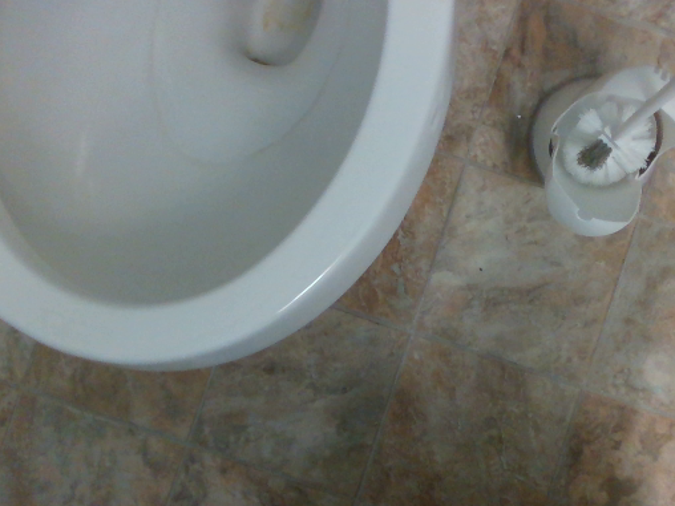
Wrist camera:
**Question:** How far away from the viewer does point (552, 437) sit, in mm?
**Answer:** 752 mm

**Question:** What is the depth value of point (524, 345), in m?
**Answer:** 0.753 m

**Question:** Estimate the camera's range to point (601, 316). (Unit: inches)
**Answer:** 29.6 in

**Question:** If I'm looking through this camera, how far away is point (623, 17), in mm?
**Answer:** 763 mm

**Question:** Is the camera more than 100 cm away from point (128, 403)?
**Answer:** no

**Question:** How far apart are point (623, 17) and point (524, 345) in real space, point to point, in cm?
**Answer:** 32.4 cm

